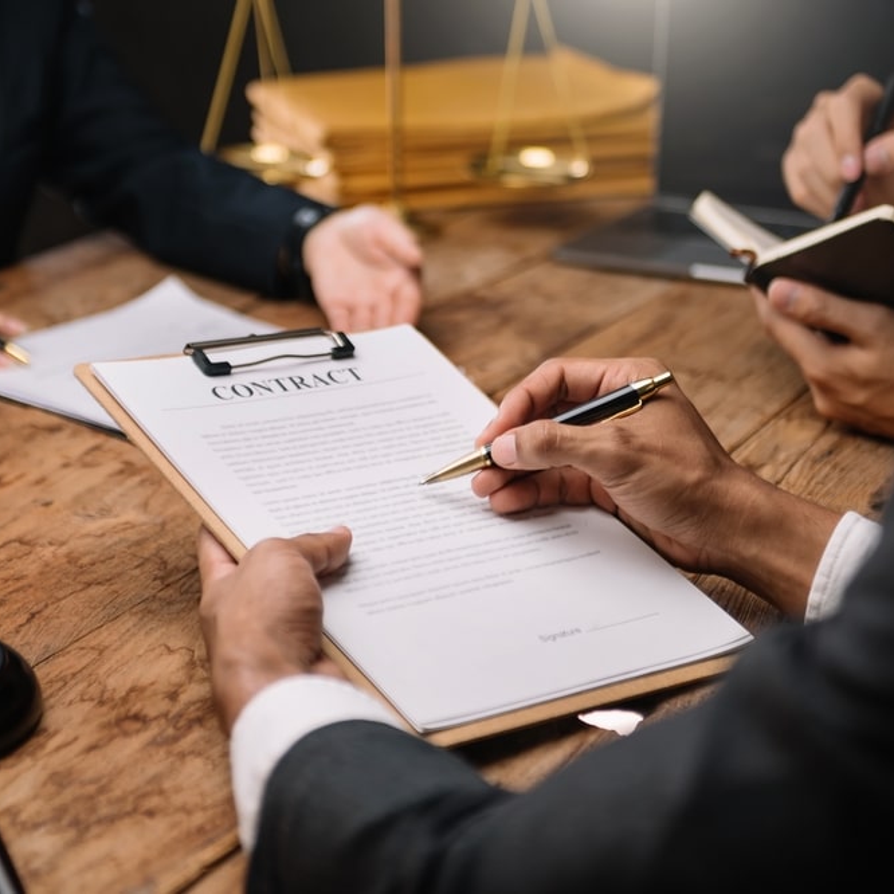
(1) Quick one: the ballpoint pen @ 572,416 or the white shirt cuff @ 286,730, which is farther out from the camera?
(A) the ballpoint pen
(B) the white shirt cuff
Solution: (A) the ballpoint pen
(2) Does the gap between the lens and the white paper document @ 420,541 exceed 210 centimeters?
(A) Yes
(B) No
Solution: (B) No
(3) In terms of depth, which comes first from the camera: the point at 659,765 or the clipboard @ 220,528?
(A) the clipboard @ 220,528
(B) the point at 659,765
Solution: (B) the point at 659,765
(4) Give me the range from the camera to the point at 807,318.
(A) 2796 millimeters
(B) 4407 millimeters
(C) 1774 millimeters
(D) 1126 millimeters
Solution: (D) 1126 millimeters
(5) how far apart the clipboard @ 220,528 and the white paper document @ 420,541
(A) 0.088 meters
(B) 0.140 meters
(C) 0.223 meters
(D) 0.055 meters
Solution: (A) 0.088 meters
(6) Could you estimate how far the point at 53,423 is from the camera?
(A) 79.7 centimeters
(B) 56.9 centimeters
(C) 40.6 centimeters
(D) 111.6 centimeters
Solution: (D) 111.6 centimeters
